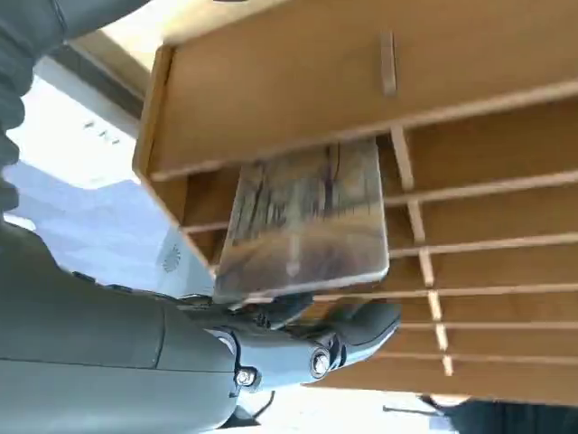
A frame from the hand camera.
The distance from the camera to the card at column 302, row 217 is 0.12 m.
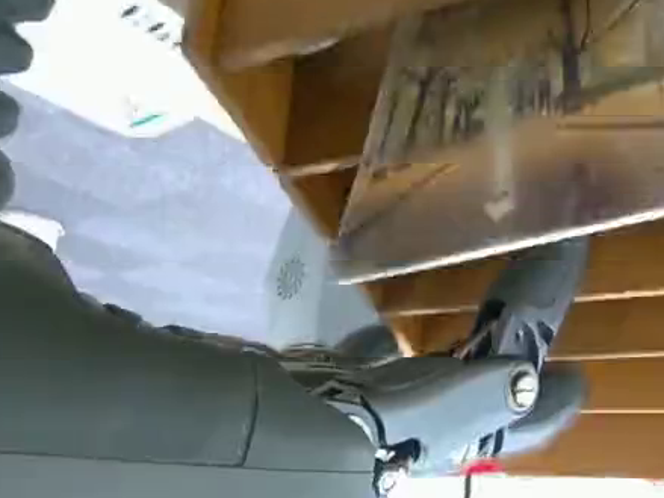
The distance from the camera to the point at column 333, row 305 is 1.39 m.
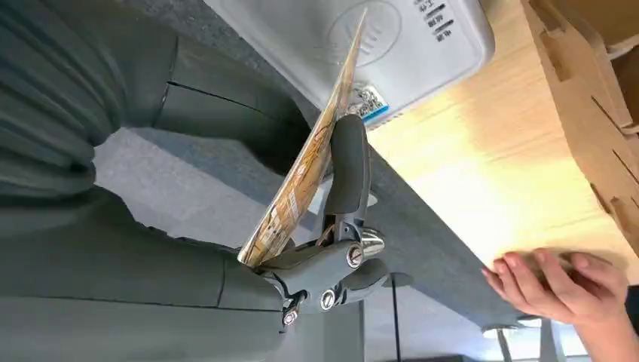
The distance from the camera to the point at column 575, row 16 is 0.10 m.
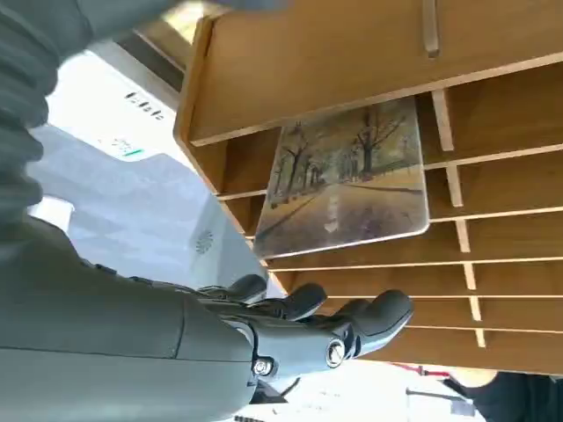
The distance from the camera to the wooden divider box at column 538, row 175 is 0.13 m.
